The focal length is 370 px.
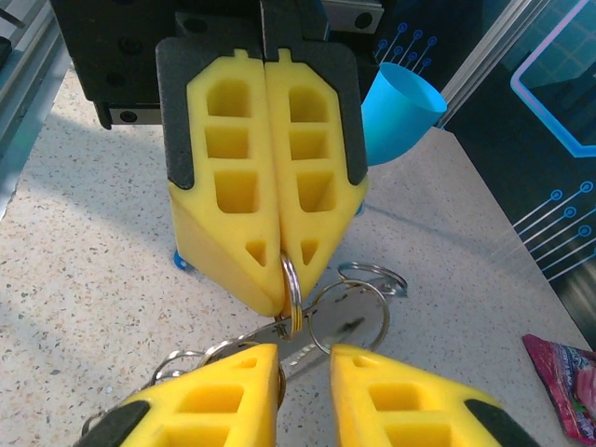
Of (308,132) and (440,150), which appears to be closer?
(308,132)

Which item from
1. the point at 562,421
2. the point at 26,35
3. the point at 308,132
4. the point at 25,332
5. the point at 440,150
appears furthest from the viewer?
the point at 440,150

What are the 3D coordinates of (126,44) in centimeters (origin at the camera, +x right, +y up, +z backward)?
(-4.9, 5.2, -10.2)

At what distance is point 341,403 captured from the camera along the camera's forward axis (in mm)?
73

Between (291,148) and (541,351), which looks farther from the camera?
(541,351)

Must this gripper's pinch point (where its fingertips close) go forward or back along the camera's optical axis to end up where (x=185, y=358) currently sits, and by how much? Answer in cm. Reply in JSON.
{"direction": "forward", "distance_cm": 18.5}

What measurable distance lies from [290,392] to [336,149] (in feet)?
0.83

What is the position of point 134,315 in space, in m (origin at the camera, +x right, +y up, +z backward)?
(-0.128, -0.068, -0.282)

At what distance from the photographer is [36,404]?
0.22 m

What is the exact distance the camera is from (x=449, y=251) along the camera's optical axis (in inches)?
20.12

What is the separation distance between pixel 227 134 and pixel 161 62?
23mm

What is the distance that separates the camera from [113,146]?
37.8 centimetres

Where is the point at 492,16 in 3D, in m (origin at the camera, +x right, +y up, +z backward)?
(0.368, 0.403, -0.688)

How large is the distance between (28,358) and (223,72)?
24.9 centimetres

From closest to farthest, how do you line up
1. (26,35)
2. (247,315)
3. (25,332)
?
1. (25,332)
2. (247,315)
3. (26,35)

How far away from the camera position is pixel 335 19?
120 millimetres

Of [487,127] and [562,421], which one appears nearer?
[562,421]

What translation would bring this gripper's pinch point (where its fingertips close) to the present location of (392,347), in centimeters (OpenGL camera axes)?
(9.2, -8.6, -27.2)

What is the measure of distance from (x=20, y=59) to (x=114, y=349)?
0.36m

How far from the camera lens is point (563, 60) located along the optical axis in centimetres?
61.1

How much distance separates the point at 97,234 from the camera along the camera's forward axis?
31.0 centimetres

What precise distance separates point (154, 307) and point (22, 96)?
28.3 centimetres

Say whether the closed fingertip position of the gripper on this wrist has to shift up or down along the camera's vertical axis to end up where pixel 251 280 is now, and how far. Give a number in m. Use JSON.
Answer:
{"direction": "up", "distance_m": 0.022}

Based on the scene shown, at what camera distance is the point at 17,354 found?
9.25 inches

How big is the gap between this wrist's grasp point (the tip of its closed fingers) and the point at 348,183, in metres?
0.05

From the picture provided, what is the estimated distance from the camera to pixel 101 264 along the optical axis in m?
0.29

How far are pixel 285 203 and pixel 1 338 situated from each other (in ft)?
0.83
